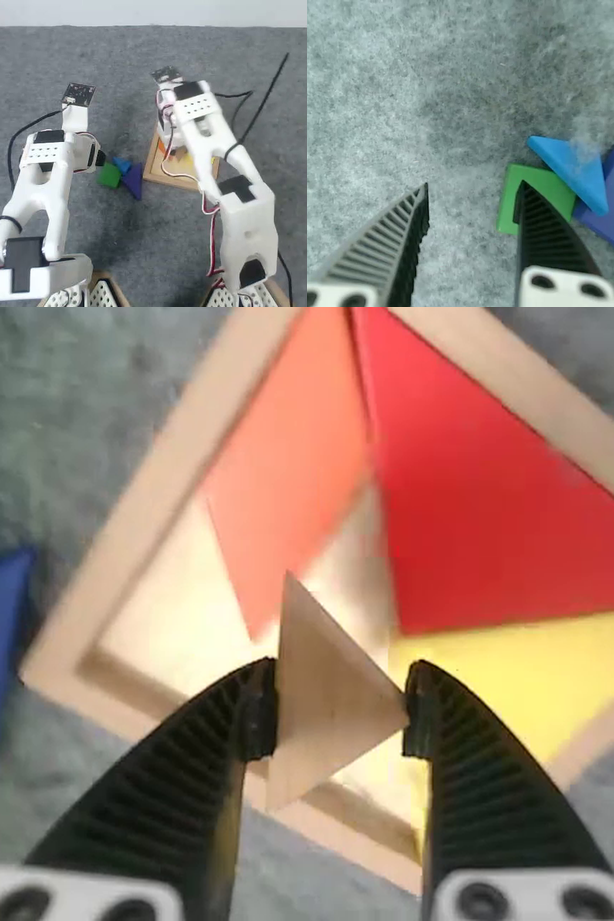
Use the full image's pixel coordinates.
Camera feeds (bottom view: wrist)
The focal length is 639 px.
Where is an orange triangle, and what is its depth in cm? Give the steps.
Location: (285, 481)
Edges: (238, 422), (358, 492)
Apparent size = sqrt((358 - 238)^2 + (492 - 422)^2) = 139 px
True size: about 2.8 cm
Distance = focal length * true size / apparent size = 639 * 2.8 / 139 = 12.9 cm
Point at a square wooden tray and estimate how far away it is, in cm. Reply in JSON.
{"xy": [194, 394], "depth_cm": 12.7}
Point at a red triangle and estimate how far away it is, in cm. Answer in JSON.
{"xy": [485, 509], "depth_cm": 13.3}
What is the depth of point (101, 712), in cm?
15.6
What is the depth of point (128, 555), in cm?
14.0
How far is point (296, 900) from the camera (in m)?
0.190
